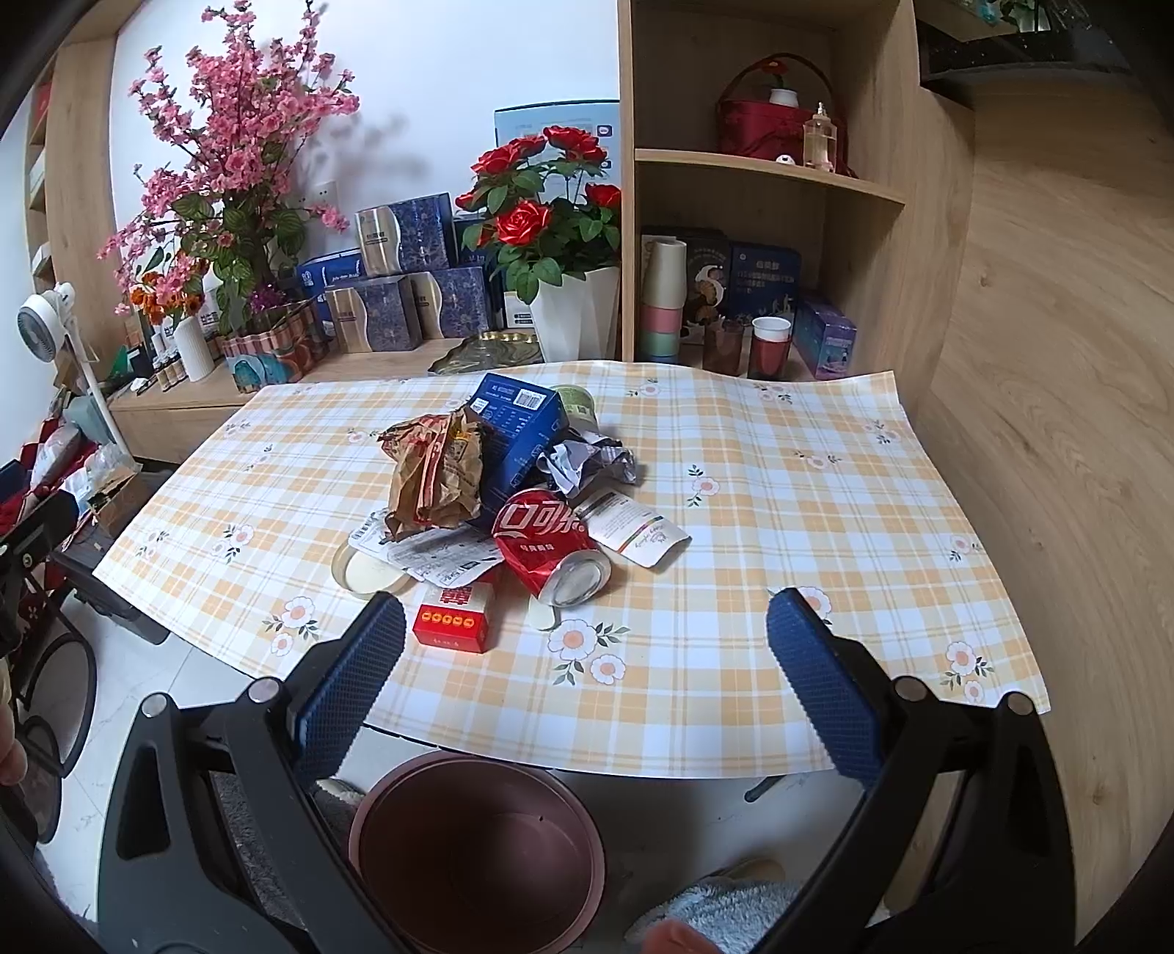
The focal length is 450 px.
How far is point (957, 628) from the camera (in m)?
0.310
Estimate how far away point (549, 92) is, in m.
0.694
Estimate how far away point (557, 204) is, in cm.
64.0
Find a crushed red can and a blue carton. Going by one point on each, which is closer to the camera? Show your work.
Crushed red can: pixel (540, 534), depth ≈ 38.8 cm
Blue carton: pixel (523, 415), depth ≈ 43.5 cm
Comparison: 38.8 < 43.5
Answer: crushed red can
